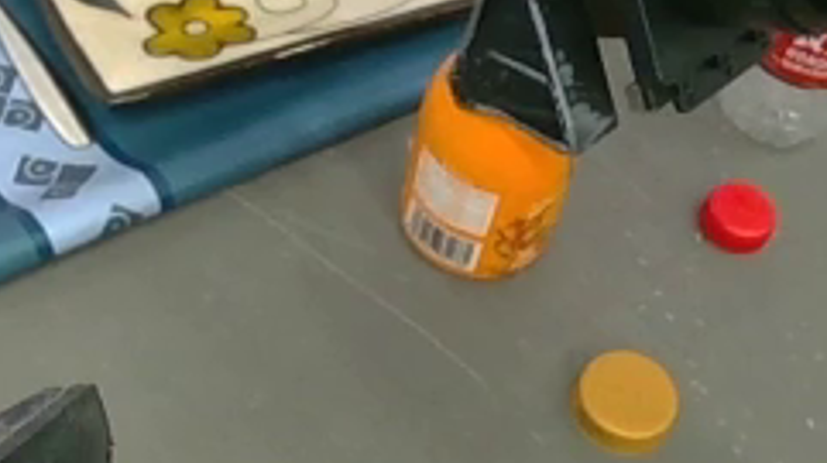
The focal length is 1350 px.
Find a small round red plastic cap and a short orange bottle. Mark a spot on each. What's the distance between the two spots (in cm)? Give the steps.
Small round red plastic cap: at (739, 221), depth ≈ 57.3 cm
Short orange bottle: at (485, 180), depth ≈ 48.8 cm
Gap in the image plane ≈ 11.0 cm
Depth gap = 57.3 - 48.8 = 8.5 cm
Total distance = sqrt(gap in the image plane^2 + depth gap^2) = sqrt(11.0^2 + 8.5^2) = 13.9 cm
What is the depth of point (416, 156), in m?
0.513
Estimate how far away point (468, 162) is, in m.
0.486
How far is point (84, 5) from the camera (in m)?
0.565
